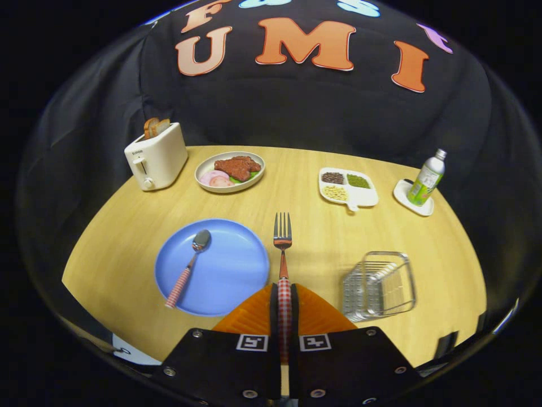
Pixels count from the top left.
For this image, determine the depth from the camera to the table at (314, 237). Depth: 0.349 m.
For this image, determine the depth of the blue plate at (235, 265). Depth: 0.297 m.
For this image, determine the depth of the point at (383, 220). Depth: 0.379 m.
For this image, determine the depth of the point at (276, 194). Depth: 0.462 m.
